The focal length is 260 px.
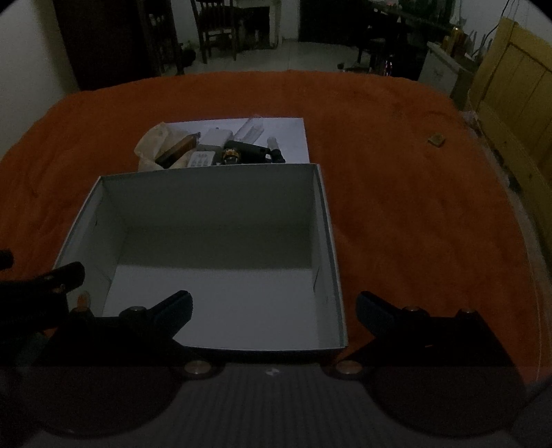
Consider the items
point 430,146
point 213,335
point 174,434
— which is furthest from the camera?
point 430,146

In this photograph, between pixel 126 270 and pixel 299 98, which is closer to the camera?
pixel 126 270

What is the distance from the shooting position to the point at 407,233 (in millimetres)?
447

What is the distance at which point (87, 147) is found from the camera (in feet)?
2.005

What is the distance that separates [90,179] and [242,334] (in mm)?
572

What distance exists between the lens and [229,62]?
210.6cm

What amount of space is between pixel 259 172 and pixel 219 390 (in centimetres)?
34.2

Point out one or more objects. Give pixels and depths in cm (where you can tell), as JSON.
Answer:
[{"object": "white block", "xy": [215, 138], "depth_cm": 51.1}, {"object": "small remote", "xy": [202, 160]}, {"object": "brown stick", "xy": [177, 149], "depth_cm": 48.2}, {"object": "white sheet", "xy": [293, 133], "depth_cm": 56.3}, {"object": "orange cloth", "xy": [414, 206], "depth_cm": 48.2}, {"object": "open white box", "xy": [326, 223]}]

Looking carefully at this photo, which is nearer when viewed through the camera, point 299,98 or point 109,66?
point 299,98

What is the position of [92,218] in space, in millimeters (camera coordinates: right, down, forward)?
(-307, -30, 335)

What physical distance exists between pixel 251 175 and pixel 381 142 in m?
0.403

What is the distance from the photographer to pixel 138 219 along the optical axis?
0.424 meters

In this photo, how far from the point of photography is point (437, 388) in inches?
1.68

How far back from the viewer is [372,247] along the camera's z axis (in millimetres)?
430

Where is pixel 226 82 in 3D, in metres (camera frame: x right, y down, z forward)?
(-0.196, -0.549, 0.779)

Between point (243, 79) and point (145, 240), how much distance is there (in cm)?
68.1

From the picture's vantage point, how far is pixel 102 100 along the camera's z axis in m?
0.796

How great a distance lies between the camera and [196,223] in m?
0.439
